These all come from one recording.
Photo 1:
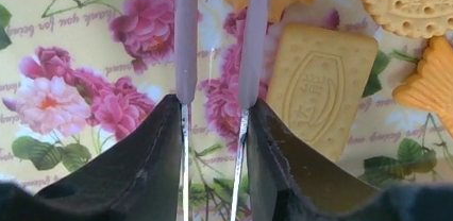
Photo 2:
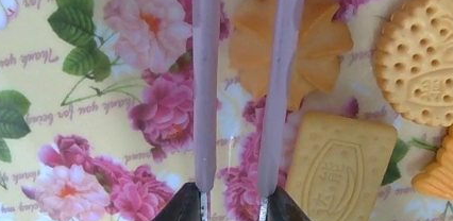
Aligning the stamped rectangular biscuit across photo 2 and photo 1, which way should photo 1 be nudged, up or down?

down

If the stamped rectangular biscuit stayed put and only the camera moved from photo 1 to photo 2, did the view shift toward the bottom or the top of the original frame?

the top

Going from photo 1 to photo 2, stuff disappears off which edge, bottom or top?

bottom

